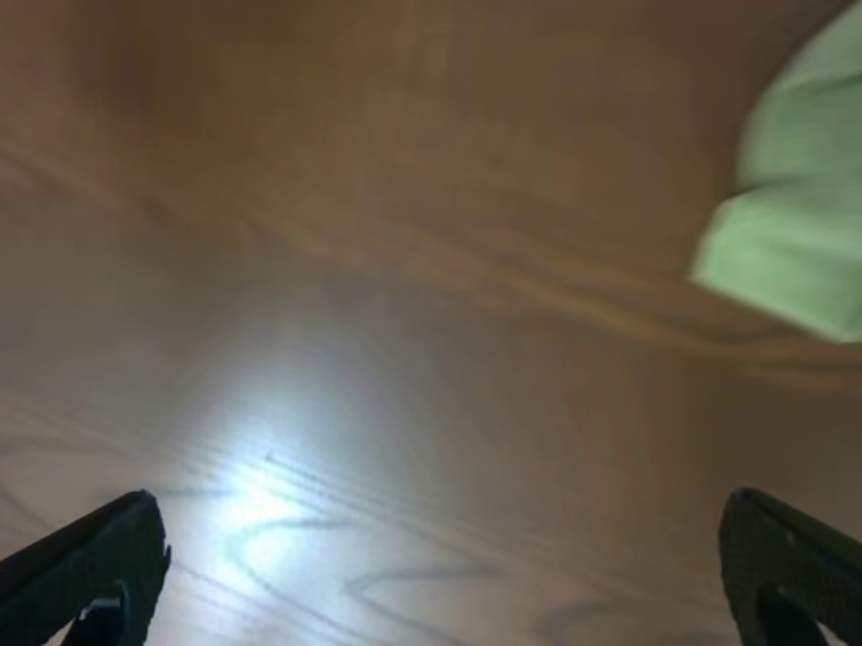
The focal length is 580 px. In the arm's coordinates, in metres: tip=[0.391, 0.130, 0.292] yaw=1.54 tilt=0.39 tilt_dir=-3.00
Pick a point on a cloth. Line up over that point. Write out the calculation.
Cloth: pixel (859, 243)
Spot straight below the gripper: (468, 350)
Offset right in the image ≈ 0.231 m
Offset up in the image ≈ 0.069 m
Image right, in the arm's axes = (cos(yaw), sin(yaw)) = (cos(1.54), sin(1.54)) = (0.031, 1.000)
Image up, in the arm's axes = (-sin(yaw), cos(yaw)) = (-1.000, 0.031)
Move = offset right · image right + offset up · image up = 0.231 · (0.031, 1.000) + 0.069 · (-1.000, 0.031) = (-0.062, 0.233) m
Goal = tip + move = (0.391, 0.130) + (-0.062, 0.233) = (0.329, 0.363) m
Length of the move = √((-0.062)² + 0.233²) = 0.241 m
Lined up to begin with (within 0.02 m)? 0.241 ≥ 0.02, so no
